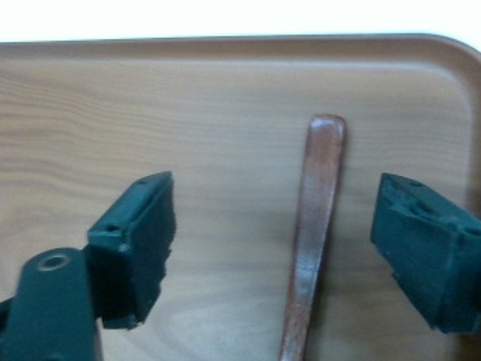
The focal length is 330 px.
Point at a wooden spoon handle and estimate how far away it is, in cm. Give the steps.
Position in the image: (326, 128)
Opposite edges: (296, 236), (325, 240)
Span in the image = sqrt((325 - 296)**2 + (240 - 236)**2) = 29 px
Real span ~ 1.2 cm
Depth = focal length * real span / span in the image = 330 * 1.2 / 29 = 13.7 cm
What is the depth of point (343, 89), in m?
0.15
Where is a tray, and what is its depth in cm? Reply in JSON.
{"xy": [59, 118], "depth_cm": 21.1}
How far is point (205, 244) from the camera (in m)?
0.15
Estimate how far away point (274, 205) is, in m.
0.14
